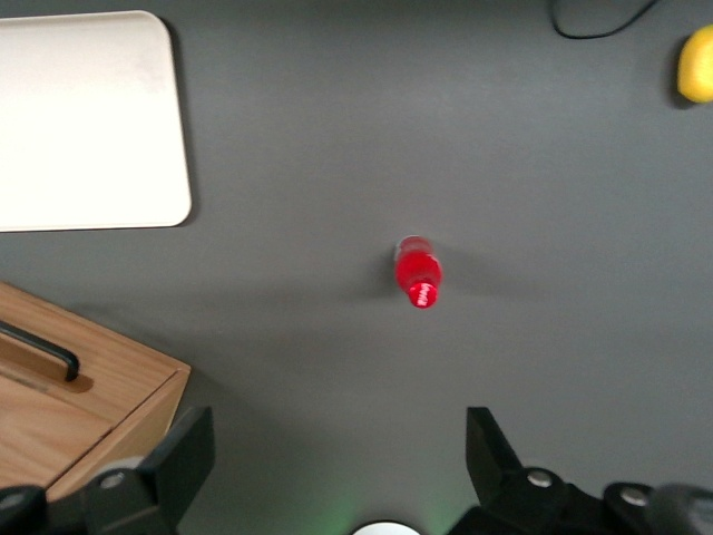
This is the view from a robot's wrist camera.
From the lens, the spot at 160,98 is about 56.2 centimetres away.
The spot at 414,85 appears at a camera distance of 54.3 centimetres.
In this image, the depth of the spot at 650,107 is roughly 53.4 centimetres.
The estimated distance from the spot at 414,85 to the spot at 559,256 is 30.0 centimetres.
